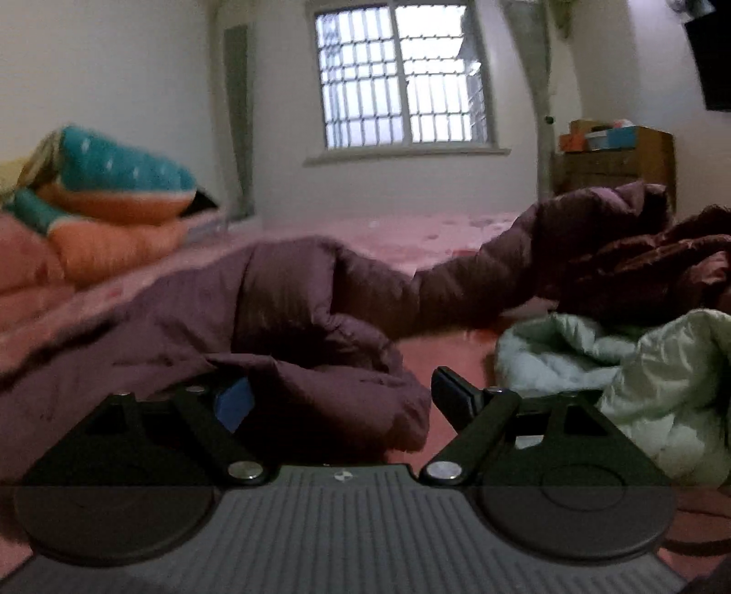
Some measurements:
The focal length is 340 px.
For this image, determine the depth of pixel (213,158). 225 centimetres.
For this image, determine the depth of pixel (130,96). 137 centimetres.
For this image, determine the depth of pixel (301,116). 228 centimetres.
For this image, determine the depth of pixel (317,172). 244 centimetres.
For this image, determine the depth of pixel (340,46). 214 centimetres.
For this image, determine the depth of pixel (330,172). 242 centimetres.
